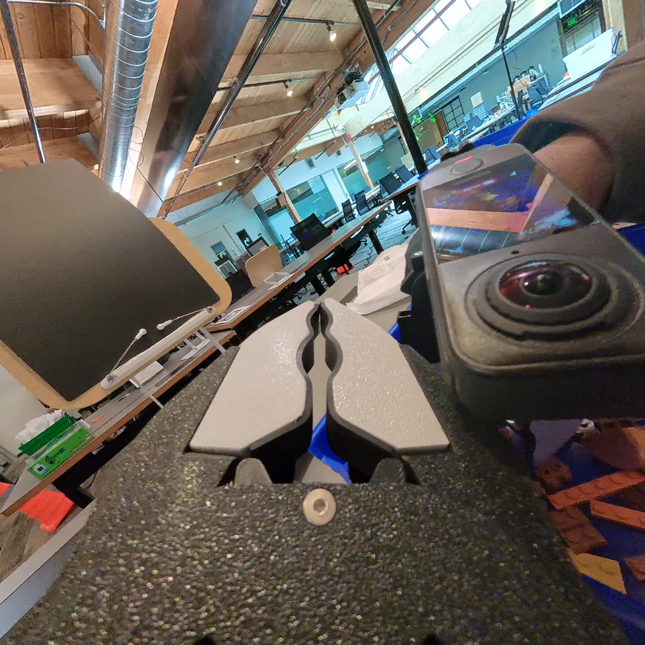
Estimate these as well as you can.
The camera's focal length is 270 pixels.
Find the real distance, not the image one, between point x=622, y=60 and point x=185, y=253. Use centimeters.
60.8 cm.

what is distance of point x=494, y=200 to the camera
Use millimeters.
91 mm.

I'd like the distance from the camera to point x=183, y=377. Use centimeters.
169.5 cm.

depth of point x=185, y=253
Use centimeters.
55.9 cm.

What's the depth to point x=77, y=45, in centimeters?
256.2 cm.

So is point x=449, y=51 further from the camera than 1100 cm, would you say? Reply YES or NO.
NO.

